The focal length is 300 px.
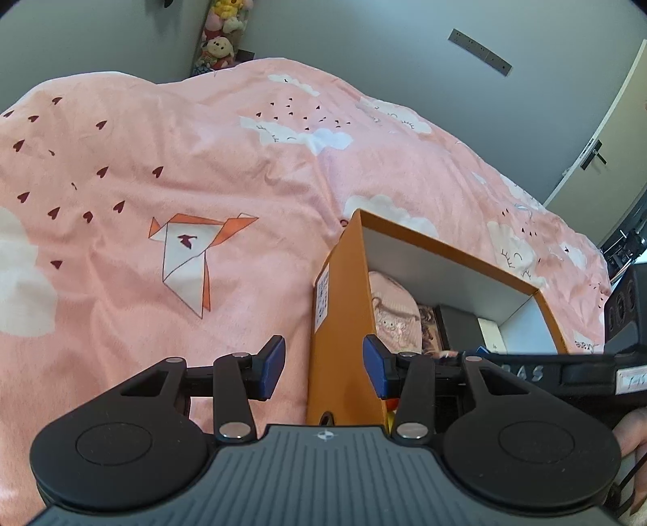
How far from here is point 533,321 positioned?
340mm

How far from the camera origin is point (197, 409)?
0.189m

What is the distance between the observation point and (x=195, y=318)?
9.29 inches

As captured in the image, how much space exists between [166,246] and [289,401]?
180 mm

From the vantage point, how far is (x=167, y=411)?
6.1 centimetres

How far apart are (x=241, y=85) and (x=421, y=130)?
59.0 cm

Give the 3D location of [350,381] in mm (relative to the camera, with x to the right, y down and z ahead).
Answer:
(17, 69, 178)

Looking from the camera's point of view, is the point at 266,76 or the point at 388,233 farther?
the point at 266,76

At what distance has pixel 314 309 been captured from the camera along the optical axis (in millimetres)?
296

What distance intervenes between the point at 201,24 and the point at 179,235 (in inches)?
75.66

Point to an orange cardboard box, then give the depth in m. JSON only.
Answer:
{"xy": [344, 324], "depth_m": 0.213}

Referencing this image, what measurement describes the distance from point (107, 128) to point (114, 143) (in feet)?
0.074

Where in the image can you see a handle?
(595, 154)

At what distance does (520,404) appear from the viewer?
2.39 inches

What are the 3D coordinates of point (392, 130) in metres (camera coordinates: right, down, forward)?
(0.190, -0.384, 0.752)

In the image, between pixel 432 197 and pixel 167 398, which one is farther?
pixel 432 197

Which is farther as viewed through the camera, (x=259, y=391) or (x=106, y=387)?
(x=106, y=387)

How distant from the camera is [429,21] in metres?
1.237

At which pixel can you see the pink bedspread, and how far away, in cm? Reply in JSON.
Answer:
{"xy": [162, 182], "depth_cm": 29.2}

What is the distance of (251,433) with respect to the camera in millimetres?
60
